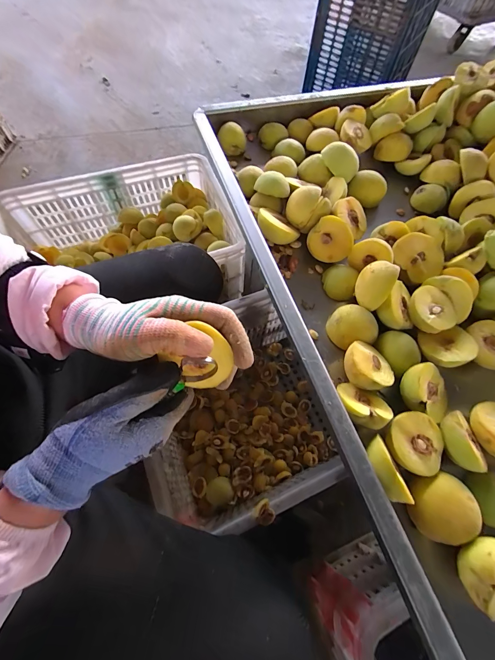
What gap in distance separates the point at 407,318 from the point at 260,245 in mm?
220

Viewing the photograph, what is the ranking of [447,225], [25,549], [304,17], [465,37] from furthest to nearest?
[304,17] → [465,37] → [447,225] → [25,549]

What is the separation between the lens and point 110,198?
0.771 metres

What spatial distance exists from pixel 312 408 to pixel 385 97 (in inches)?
26.63

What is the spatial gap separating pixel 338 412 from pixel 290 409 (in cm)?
42.8

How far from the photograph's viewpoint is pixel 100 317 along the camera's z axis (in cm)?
23.8

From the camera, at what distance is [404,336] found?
376 mm

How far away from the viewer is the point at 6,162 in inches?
43.12

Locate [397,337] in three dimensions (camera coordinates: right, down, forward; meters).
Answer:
(0.195, 0.010, 0.375)

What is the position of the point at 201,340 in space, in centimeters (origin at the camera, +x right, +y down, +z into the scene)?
(-3.5, 0.8, 21.7)

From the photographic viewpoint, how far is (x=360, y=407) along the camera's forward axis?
310mm

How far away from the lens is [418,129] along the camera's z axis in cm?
58.1

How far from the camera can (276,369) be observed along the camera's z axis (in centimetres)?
76.9

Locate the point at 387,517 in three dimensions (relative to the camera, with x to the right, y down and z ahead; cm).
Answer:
(12.6, 16.9, 25.9)

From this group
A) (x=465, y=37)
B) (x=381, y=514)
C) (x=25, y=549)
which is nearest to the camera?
(x=25, y=549)

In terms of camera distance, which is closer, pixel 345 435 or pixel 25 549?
pixel 25 549

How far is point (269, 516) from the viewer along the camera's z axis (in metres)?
0.399

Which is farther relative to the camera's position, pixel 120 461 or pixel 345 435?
pixel 345 435

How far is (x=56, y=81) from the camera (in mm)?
1411

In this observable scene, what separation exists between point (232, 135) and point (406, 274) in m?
0.410

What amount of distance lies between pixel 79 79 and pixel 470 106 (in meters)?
1.755

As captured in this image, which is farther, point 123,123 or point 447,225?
point 123,123

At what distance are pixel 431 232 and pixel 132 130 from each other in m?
1.360
